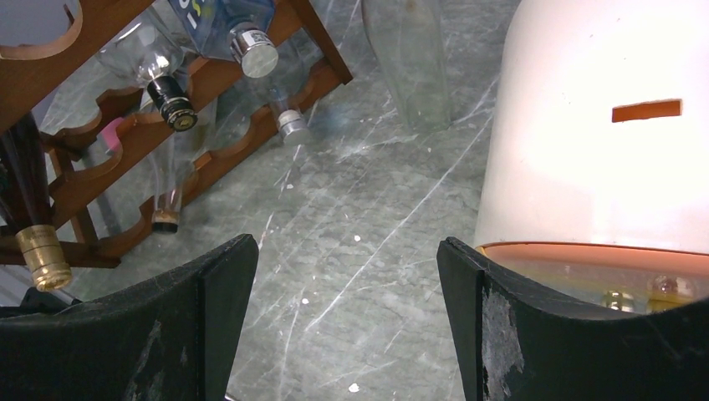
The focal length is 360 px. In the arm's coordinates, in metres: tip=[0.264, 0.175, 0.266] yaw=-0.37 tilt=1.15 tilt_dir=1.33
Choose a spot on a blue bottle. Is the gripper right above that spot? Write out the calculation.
Blue bottle: at (225, 24)
Spot straight below the gripper: (424, 275)
Offset right in the picture ~ -0.129 m
Offset up in the picture ~ 0.192 m
Picture right, in the arm's axes = (cos(yaw), sin(yaw)) = (cos(-0.37), sin(-0.37)) = (0.932, -0.362)
Picture up, in the arm's axes = (-sin(yaw), cos(yaw)) = (0.362, 0.932)
Move = offset right * picture right + offset up * picture up = -0.129 * (0.932, -0.362) + 0.192 * (0.362, 0.932) = (-0.051, 0.226) m
New position = tip + move = (0.264, 0.175) + (-0.051, 0.226) = (0.213, 0.401) m
Length of the move = sqrt((-0.051)**2 + 0.226**2) = 0.232 m
Lined up (within 0.02 m)? 0.232 >= 0.02, so no
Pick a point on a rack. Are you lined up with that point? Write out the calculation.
Rack: at (35, 66)
Spot straight below the gripper: (424, 275)
Offset right in the picture ~ -0.245 m
Offset up in the picture ~ 0.140 m
Picture right, in the arm's axes = (cos(yaw), sin(yaw)) = (cos(-0.37), sin(-0.37)) = (0.932, -0.362)
Picture up, in the arm's axes = (-sin(yaw), cos(yaw)) = (0.362, 0.932)
Move = offset right * picture right + offset up * picture up = -0.245 * (0.932, -0.362) + 0.140 * (0.362, 0.932) = (-0.178, 0.219) m
New position = tip + move = (0.264, 0.175) + (-0.178, 0.219) = (0.086, 0.394) m
Length of the move = sqrt((-0.178)**2 + 0.219**2) = 0.282 m
Lined up (within 0.02 m)? 0.282 >= 0.02, so no
